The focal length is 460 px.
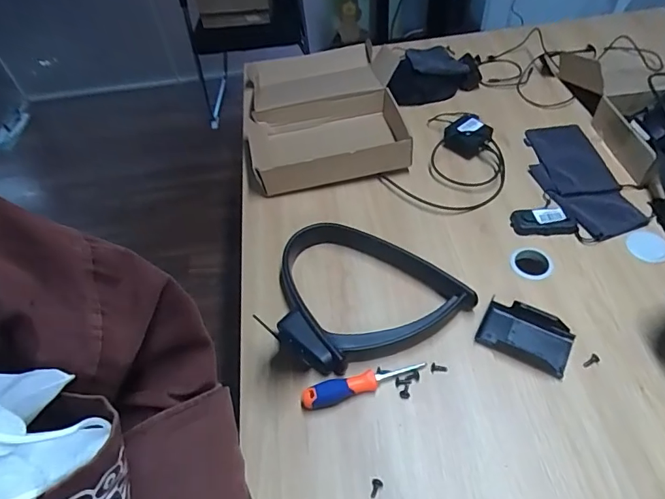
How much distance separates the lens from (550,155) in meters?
0.959

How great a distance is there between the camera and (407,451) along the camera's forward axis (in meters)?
0.613

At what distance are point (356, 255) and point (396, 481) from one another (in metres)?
0.374

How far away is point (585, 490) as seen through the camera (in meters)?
0.566

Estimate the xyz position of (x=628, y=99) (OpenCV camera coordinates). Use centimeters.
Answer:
(64.1, -32.5, 99.2)

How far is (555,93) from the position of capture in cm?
108.3

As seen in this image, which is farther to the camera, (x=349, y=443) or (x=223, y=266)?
(x=223, y=266)

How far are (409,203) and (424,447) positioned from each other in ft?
1.508

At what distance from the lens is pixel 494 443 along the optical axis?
608mm

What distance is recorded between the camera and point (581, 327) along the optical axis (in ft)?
2.299

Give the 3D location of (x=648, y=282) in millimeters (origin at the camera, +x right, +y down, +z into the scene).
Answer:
(534, 56, 772)

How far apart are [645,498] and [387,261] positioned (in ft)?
1.543

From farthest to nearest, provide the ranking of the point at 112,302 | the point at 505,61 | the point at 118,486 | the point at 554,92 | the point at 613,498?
the point at 505,61 → the point at 554,92 → the point at 613,498 → the point at 112,302 → the point at 118,486

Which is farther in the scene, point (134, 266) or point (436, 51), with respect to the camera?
point (436, 51)

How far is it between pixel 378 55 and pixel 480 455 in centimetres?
100.0

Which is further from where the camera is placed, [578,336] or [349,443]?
[578,336]

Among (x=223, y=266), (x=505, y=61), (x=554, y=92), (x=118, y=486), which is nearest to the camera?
(x=118, y=486)

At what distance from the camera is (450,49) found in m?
1.277

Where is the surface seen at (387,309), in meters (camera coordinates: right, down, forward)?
(0.089, 0.097, 0.741)

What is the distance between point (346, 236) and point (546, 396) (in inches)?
15.74

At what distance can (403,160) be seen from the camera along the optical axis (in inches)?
36.52

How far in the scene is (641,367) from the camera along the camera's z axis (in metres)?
0.658

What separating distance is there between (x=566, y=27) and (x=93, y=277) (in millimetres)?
1305
